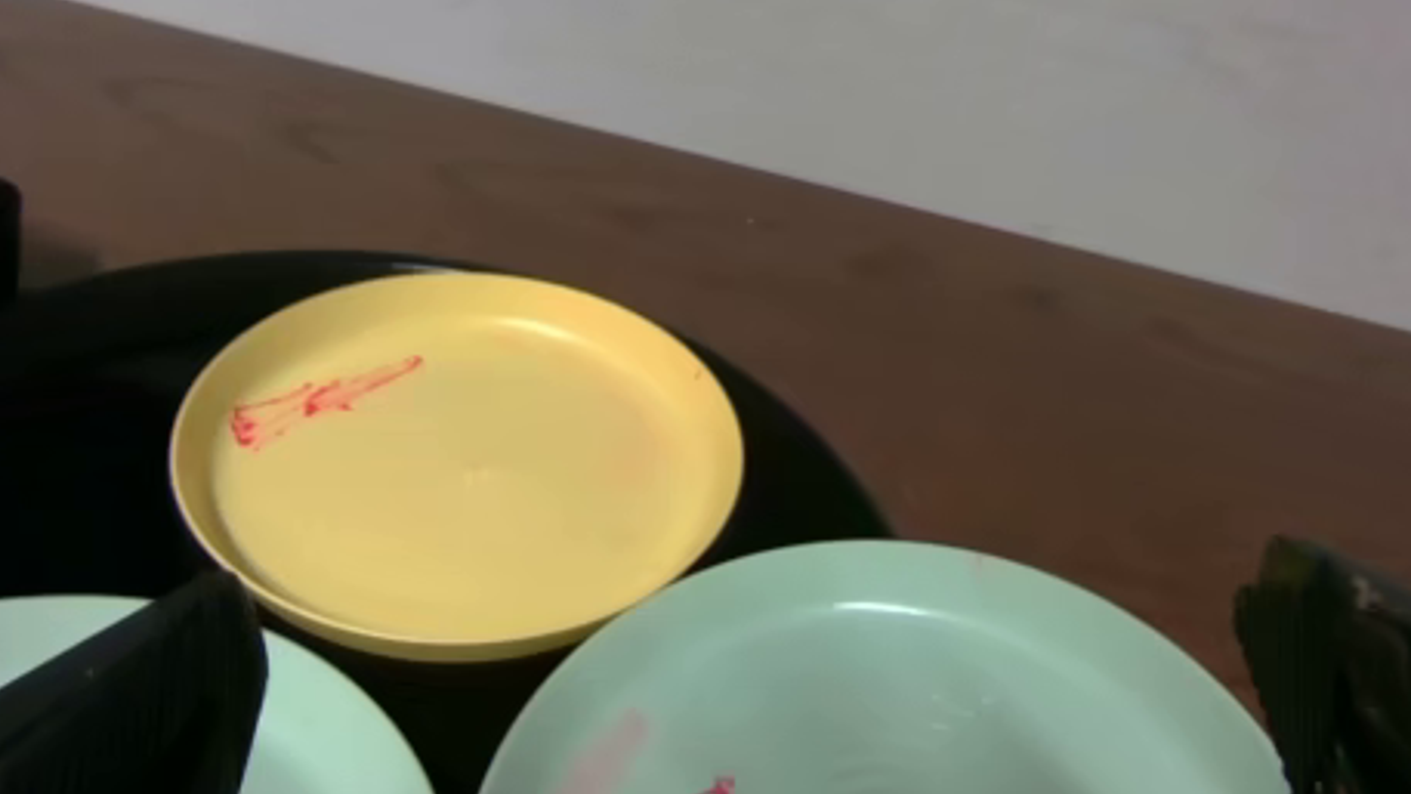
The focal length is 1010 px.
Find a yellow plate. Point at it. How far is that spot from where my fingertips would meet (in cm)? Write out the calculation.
Where the fingertips would meet: pixel (723, 639), depth ≈ 9.5 cm
Yellow plate: pixel (458, 440), depth ≈ 35.4 cm
Ahead = object depth - fingertip depth = 35.4 - 9.5 = 25.9 cm
Right of the fingertips ≈ -9.4 cm
Down from the fingertips ≈ 2.5 cm
Straight-line distance = √(ahead² + right² + down²) = √(25.9² + (-9.4)² + 2.5²) = 27.7 cm
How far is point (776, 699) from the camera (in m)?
0.275
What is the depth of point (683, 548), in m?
0.323
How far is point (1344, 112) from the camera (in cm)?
54.1
